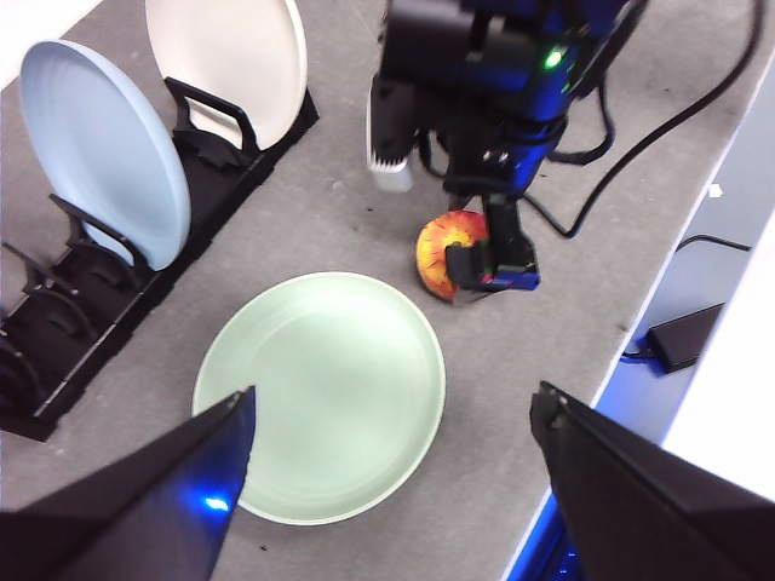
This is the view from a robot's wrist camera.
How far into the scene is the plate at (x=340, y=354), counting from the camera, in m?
The plate at (x=340, y=354) lies at roughly 0.462 meters from the camera.
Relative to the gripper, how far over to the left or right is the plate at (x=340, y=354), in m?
In the left-right direction, the plate at (x=340, y=354) is displaced from the claw by 0.047 meters to the left.
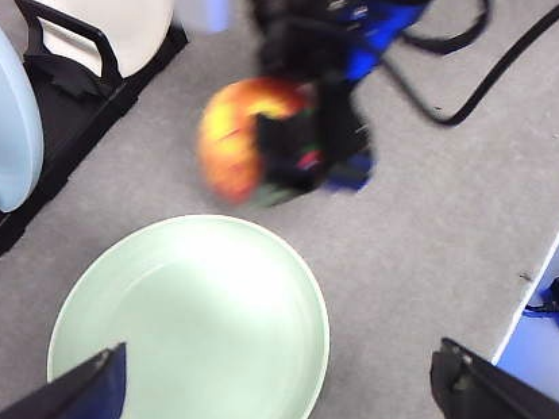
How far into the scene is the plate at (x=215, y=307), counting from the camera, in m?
The plate at (x=215, y=307) lies at roughly 0.460 meters from the camera.
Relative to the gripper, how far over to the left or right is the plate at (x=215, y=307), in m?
In the left-right direction, the plate at (x=215, y=307) is displaced from the claw by 0.050 meters to the left.
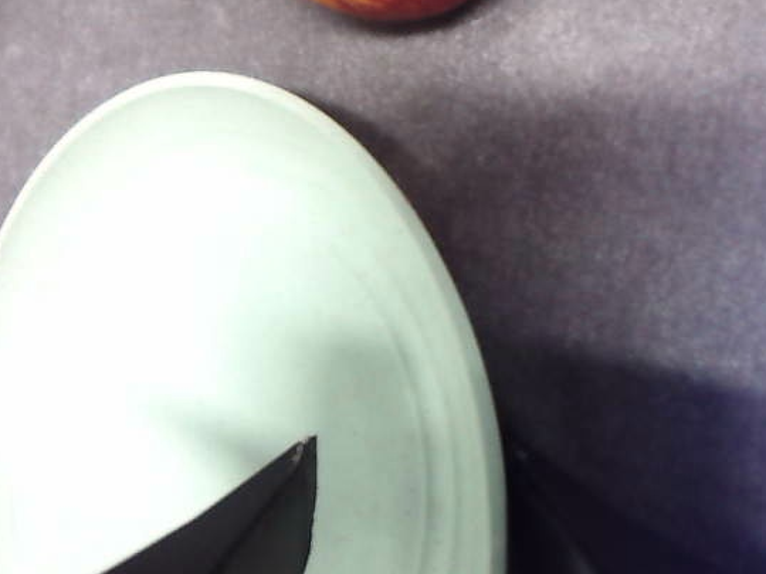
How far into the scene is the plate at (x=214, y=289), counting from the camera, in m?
The plate at (x=214, y=289) lies at roughly 0.182 meters from the camera.
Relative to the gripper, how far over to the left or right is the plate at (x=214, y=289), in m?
In the left-right direction, the plate at (x=214, y=289) is displaced from the claw by 0.055 meters to the left.
